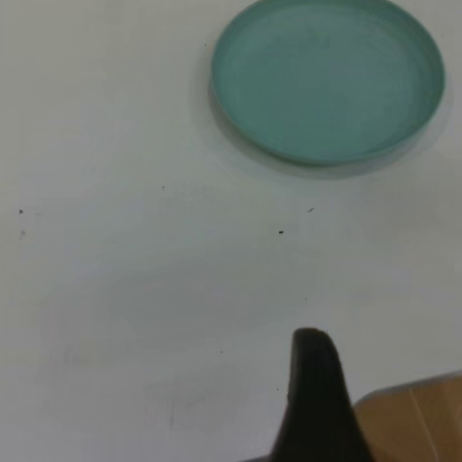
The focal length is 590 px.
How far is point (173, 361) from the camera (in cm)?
42.9
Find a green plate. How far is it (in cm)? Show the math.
Pixel: (327, 80)
Opposite edges: (212, 79), (444, 79)
Apparent size = 444 − 212 = 232 px
True size ≈ 19.8 cm
Distance = focal length × true size ÷ apparent size = 590 × 19.8 ÷ 232 = 50.4 cm
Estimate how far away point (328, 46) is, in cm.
55.4
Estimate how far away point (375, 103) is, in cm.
52.2
